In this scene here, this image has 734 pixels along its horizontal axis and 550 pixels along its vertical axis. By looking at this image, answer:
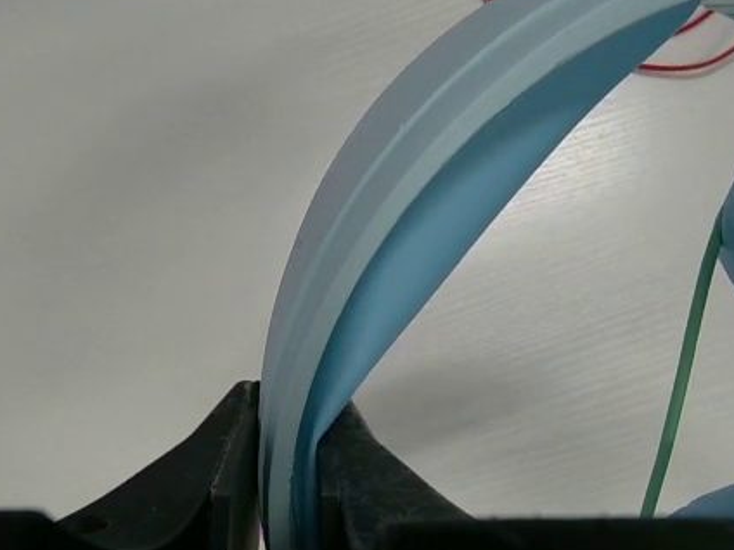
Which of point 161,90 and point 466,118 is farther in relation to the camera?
point 161,90

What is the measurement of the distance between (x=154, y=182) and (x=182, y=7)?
10.3cm

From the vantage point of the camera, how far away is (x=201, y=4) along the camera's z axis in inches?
15.32

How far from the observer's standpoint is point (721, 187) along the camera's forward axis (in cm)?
38.0

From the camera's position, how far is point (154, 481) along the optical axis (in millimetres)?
86

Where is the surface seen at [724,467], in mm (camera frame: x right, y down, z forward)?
(184, 100, 354)

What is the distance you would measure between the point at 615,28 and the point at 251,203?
0.947 feet

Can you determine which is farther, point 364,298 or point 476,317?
point 476,317

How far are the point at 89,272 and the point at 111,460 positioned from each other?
103mm

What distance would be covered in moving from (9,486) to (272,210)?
0.21 m

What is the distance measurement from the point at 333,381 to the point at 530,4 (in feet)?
0.21

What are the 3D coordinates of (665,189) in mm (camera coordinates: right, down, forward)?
(160, -45, 379)

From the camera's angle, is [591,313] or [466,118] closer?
[466,118]

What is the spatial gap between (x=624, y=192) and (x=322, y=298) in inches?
12.42

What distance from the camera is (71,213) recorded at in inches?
14.45

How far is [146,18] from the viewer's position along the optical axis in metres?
0.39

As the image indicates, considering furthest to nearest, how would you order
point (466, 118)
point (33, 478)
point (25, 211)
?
point (25, 211)
point (33, 478)
point (466, 118)

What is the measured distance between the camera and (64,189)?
0.37 metres

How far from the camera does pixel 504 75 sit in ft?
0.32

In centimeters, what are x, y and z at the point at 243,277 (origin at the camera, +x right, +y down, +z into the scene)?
(-6.7, 0.2, 36.4)

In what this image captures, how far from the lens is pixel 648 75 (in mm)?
390

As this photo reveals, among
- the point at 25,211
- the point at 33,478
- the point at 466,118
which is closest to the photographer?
the point at 466,118

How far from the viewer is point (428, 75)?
0.11 meters
